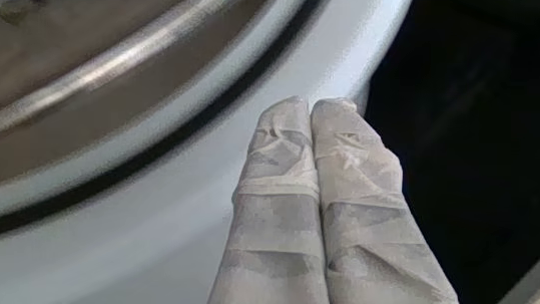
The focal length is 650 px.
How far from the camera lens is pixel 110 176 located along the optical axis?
166mm

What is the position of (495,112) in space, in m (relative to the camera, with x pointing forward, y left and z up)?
(0.325, -0.111, 0.019)

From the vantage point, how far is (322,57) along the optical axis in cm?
18.3

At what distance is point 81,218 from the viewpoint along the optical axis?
0.529 feet

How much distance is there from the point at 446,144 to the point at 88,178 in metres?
0.20

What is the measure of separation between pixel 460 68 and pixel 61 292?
246 mm

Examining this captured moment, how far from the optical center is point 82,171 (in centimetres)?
16.6

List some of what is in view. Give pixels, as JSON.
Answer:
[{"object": "handle", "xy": [134, 42]}]

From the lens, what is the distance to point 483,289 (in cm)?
28.2

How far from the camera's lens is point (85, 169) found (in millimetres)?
166

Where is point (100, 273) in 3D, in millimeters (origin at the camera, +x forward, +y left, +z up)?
(158, 41, -30)

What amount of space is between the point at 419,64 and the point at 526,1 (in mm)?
74

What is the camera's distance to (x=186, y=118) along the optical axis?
0.567 feet

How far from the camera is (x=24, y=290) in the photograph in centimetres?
15.5
